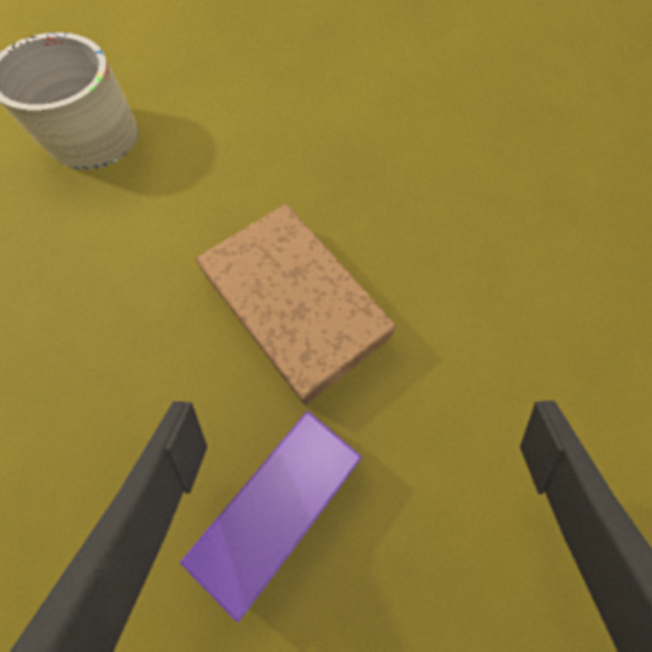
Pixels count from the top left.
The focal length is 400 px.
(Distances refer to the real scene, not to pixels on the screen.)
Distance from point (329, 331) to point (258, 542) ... 7.2cm
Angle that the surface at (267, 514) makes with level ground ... 0 degrees
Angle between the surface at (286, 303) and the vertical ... 90 degrees
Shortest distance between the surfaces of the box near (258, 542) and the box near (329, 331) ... 0.4cm
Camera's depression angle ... 69 degrees
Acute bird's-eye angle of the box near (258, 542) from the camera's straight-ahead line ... 42 degrees
